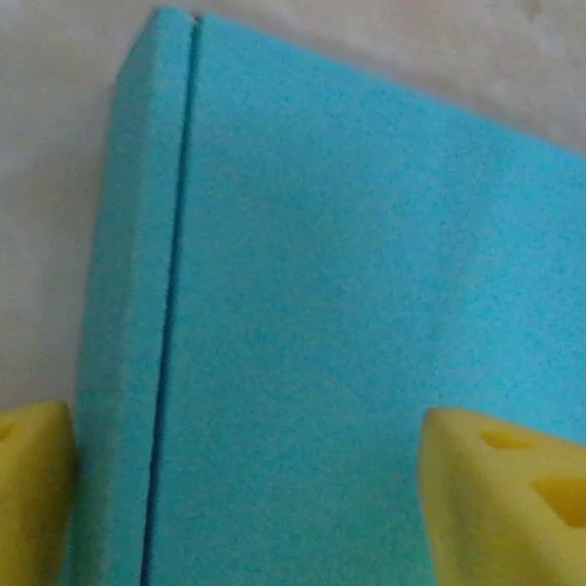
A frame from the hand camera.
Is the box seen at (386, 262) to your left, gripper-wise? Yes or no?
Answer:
no
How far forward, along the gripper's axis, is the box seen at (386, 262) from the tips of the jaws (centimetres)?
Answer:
around 2.3cm
